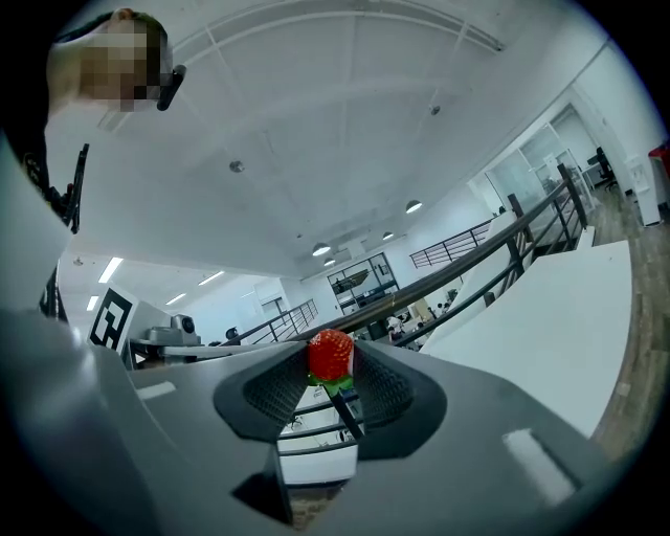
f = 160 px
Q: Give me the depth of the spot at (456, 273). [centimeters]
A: 94.3 centimeters
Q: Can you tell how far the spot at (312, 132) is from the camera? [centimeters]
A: 305.3 centimeters
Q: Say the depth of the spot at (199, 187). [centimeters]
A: 283.3 centimeters
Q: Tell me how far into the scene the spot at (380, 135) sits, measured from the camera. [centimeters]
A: 380.3 centimeters
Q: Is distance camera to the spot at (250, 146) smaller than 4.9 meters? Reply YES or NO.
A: YES
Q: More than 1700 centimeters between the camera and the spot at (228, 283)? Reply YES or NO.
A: NO
